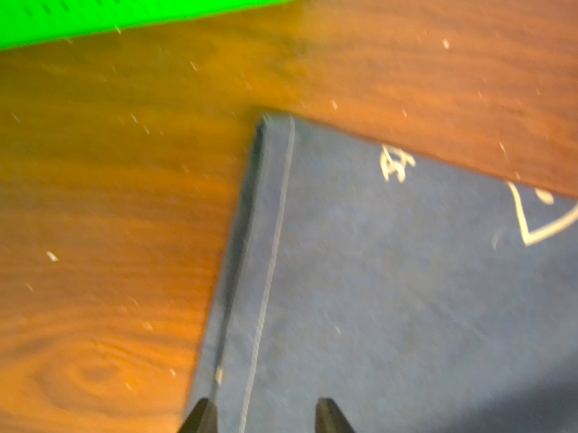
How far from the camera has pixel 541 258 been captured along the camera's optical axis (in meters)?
0.209

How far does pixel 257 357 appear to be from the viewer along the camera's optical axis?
15.6 cm

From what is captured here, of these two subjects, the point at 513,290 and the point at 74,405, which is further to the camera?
the point at 513,290

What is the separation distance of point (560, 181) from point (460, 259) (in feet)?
0.333

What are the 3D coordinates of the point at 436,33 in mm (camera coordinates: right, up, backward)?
(100, 118, -209)

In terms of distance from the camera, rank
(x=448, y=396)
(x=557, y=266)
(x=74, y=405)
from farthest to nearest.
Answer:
(x=557, y=266)
(x=448, y=396)
(x=74, y=405)

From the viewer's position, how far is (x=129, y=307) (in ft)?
0.468

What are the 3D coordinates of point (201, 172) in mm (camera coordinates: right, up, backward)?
(-52, 24, -160)

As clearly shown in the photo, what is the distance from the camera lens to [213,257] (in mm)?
156

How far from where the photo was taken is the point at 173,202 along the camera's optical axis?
0.505ft

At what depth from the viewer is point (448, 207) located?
0.644 feet

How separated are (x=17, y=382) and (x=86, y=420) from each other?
4.0 centimetres

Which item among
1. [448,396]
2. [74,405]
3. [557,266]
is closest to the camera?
[74,405]

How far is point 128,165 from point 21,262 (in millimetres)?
73

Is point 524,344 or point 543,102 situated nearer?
point 524,344

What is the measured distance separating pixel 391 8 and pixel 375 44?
2.8 centimetres

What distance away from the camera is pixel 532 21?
23.3cm

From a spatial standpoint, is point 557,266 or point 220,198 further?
point 557,266

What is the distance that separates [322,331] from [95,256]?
0.136 metres

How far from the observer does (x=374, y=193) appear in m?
0.184

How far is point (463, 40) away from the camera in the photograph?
215mm

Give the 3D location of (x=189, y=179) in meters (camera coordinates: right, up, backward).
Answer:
(-0.059, 0.020, -0.158)

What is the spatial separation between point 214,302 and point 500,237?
0.194 meters
